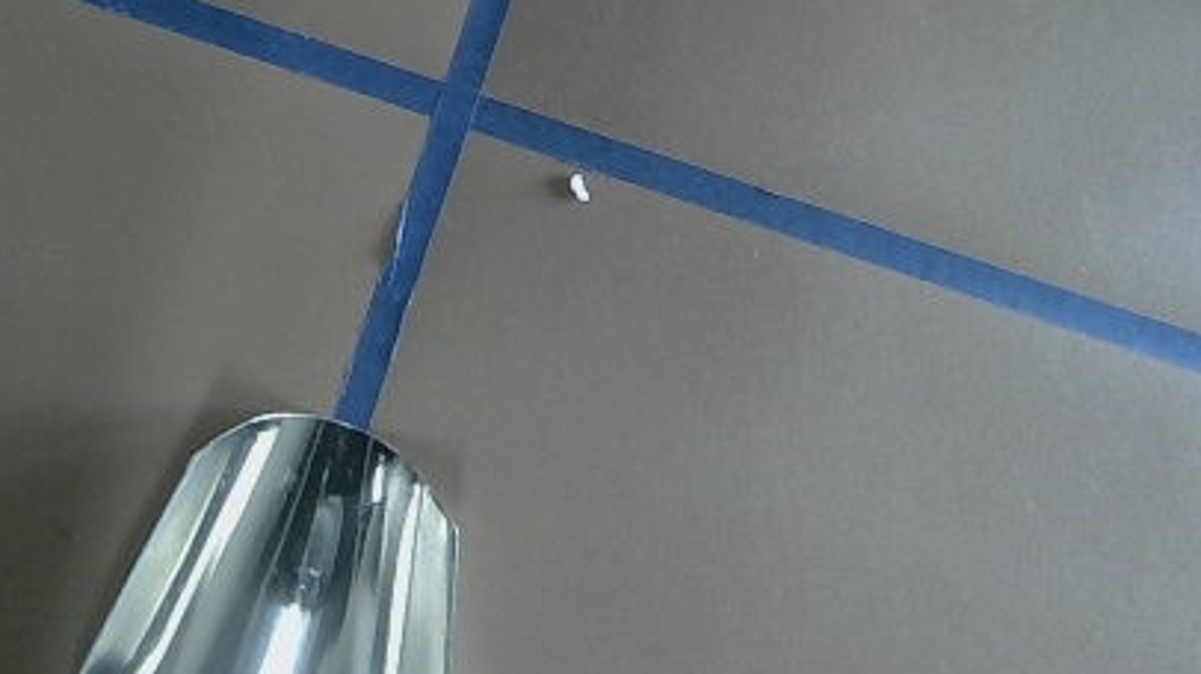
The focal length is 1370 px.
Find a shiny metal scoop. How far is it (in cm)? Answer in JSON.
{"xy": [270, 666], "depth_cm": 33.1}
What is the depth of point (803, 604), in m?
0.367
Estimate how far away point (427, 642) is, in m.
0.348
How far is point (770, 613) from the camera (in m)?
0.367
